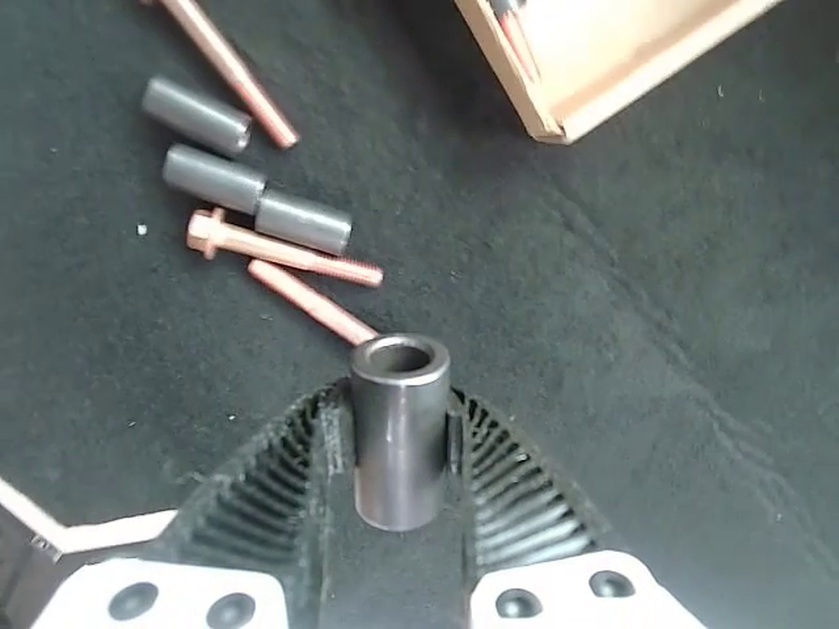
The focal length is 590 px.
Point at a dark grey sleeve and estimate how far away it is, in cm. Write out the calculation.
Location: (400, 452)
Endpoints: (399, 333), (406, 529)
Size in the image = √((406 − 399)² + (529 − 333)²) = 196 px
Physical size ≈ 4.2 cm
Depth = focal length × physical size ÷ size in the image = 590 × 4.2 ÷ 196 = 12.6 cm
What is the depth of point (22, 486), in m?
0.262
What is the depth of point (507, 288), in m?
0.262
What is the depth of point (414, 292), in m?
0.258
